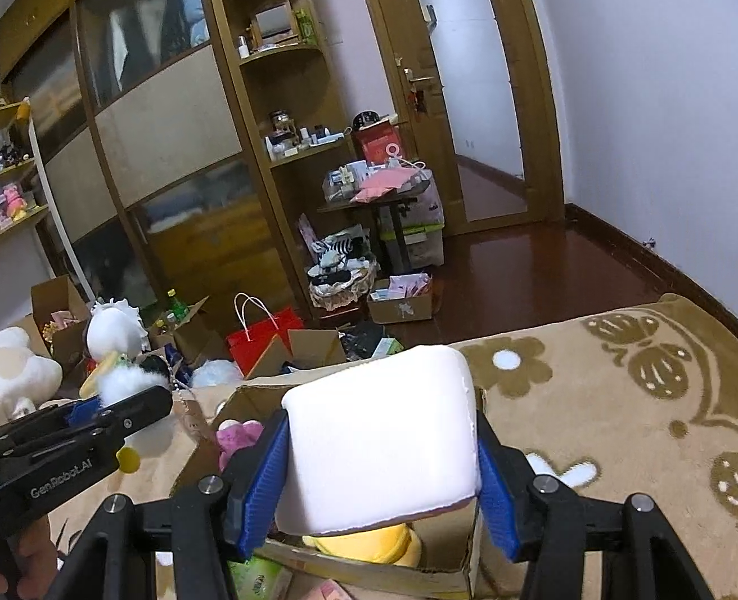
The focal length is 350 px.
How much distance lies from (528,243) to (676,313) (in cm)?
144.6

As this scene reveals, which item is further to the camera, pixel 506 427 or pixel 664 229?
pixel 664 229

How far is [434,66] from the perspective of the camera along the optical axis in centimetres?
150.5

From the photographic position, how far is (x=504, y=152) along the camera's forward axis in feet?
5.794

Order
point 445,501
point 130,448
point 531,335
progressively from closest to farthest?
point 445,501
point 130,448
point 531,335

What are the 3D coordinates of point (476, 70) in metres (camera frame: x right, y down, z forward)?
(0.566, -1.269, 1.530)

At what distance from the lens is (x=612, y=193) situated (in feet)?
4.521

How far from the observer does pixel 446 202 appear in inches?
73.33

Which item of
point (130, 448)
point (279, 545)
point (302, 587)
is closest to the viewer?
point (130, 448)

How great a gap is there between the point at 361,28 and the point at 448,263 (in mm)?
1338

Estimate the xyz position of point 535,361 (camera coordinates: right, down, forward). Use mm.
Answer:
(204, 73, 386)

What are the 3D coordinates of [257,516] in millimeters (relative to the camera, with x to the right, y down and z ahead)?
(-28, 52, 69)

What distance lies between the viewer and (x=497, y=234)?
1.893 m

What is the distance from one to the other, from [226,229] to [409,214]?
0.794m

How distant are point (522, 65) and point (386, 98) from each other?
31.52 inches

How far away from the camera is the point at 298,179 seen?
1.439 metres

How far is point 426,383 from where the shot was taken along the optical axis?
103 mm

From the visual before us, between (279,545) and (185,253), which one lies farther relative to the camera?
(185,253)

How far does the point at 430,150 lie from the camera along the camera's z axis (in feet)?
5.629

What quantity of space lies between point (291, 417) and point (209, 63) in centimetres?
139.3

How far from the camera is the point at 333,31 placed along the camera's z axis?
4.556 ft

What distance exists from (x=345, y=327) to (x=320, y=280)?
0.748 ft

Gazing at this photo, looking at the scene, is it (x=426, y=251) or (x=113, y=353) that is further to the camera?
(x=426, y=251)
